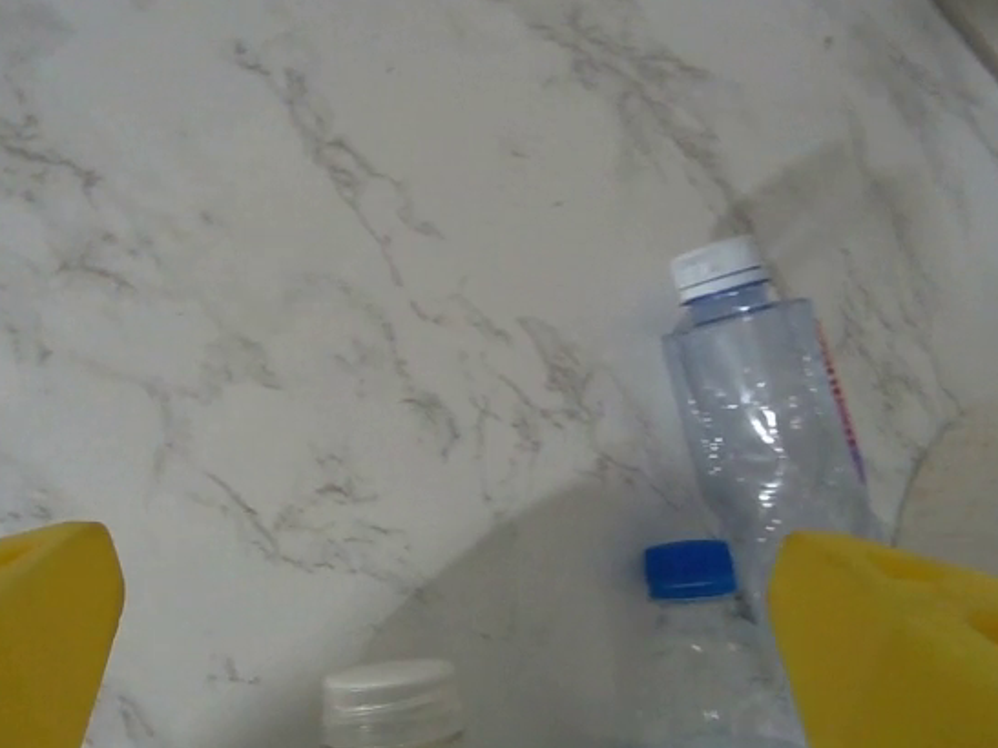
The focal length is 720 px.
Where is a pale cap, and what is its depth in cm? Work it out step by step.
Location: (391, 719)
Edges: (323, 710), (457, 700)
Size in the image = √((457 - 323)² + (710 - 700)²) = 134 px
True size ≈ 3.8 cm
Distance from the camera = focal length × true size / size in the image = 720 × 3.8 / 134 = 20.4 cm
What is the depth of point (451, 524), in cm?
24.6
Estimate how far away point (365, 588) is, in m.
0.23
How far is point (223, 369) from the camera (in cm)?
22.5
